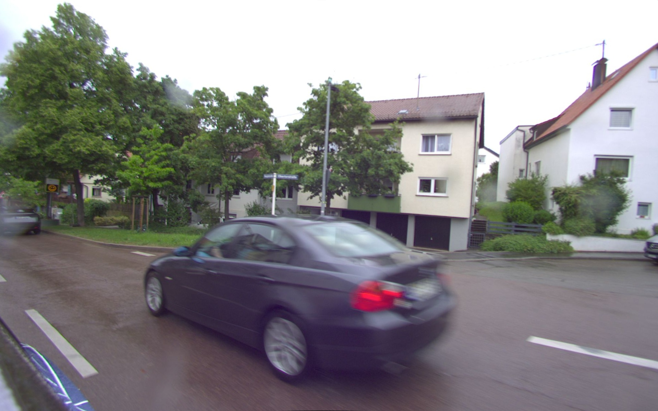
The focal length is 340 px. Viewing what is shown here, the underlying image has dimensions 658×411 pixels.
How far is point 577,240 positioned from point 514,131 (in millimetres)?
12963

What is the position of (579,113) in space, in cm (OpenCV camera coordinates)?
(1512, -523, 2027)

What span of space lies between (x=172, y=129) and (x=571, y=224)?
83.0 feet

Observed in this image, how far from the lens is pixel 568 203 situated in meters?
19.4

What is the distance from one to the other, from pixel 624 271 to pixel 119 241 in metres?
24.8

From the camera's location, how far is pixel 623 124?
66.4 ft

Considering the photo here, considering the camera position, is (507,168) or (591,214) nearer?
(591,214)

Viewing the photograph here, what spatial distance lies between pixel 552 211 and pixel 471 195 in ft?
19.1

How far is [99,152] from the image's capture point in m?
19.5

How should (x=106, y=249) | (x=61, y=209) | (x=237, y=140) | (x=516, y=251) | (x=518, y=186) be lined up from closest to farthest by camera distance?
(x=106, y=249) < (x=237, y=140) < (x=518, y=186) < (x=516, y=251) < (x=61, y=209)

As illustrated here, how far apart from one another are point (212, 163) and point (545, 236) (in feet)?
61.8

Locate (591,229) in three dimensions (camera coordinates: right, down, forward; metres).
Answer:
(14.62, 1.32, 18.71)

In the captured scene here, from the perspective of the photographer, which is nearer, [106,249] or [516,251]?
[106,249]

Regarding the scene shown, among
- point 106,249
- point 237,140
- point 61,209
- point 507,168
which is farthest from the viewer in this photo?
point 61,209

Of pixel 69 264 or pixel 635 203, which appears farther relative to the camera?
pixel 635 203

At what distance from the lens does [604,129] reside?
2006cm

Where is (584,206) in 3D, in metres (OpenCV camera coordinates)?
(14.45, 0.08, 18.97)

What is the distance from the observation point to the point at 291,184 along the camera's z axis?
709 inches

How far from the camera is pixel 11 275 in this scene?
7.39 meters

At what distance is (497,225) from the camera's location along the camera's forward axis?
69.1 feet

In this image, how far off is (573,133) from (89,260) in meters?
24.7

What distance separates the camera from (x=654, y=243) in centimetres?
1527

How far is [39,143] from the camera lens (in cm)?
1947
